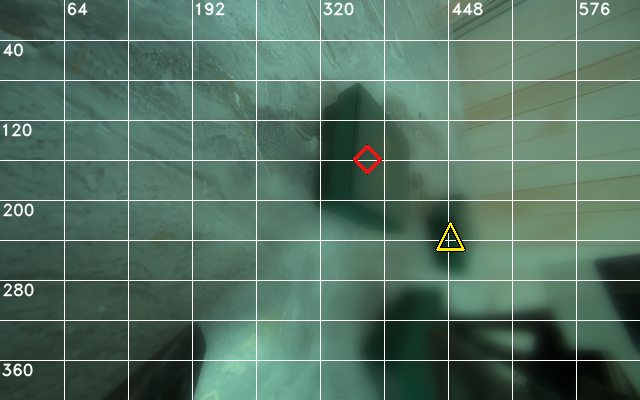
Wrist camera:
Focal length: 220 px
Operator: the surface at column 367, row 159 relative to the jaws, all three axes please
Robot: Head 1.4 inches right, 1.8 inches up and 3.4 inches forward.
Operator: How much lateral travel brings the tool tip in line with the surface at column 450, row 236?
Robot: That's 7.1 inches right.
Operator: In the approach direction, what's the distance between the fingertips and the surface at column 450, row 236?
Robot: That'd be 7.2 inches.
